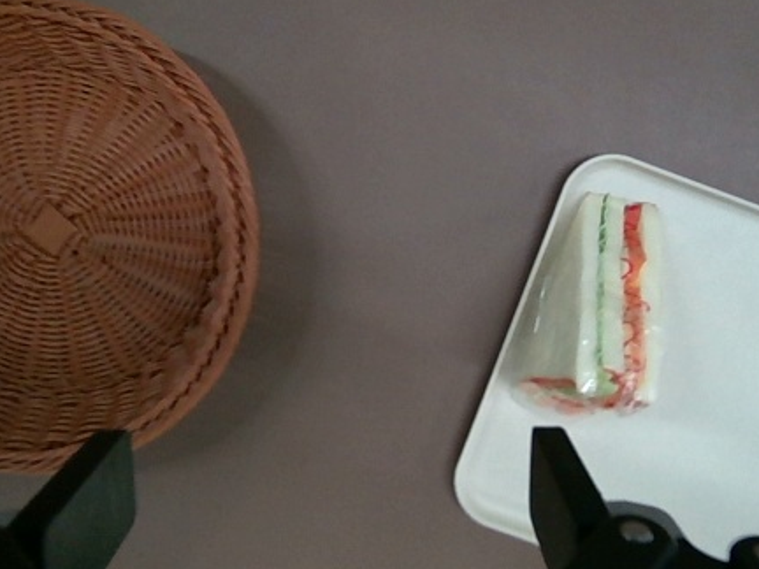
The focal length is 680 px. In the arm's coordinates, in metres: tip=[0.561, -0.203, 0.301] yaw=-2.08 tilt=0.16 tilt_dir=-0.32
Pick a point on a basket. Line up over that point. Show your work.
Basket: pixel (57, 216)
Spot straight below the gripper: (413, 287)
Error right in the image ≈ -0.236 m
Error up in the image ≈ 0.051 m
Image right, in the arm's axes = (cos(yaw), sin(yaw)) = (cos(-2.08), sin(-2.08)) = (-0.487, -0.873)
Image up, in the arm's axes = (-sin(yaw), cos(yaw)) = (0.873, -0.487)
Move = error right × image right + error up × image up = -0.236 × (-0.487, -0.873) + 0.051 × (0.873, -0.487) = (0.159, 0.181) m
Target = tip + move = (0.561, -0.203) + (0.159, 0.181) = (0.720, -0.022) m
Distance to move = √(0.159² + 0.181²) = 0.241 m
Lined up already (within 0.02 m)? 0.241 ≥ 0.02, so no
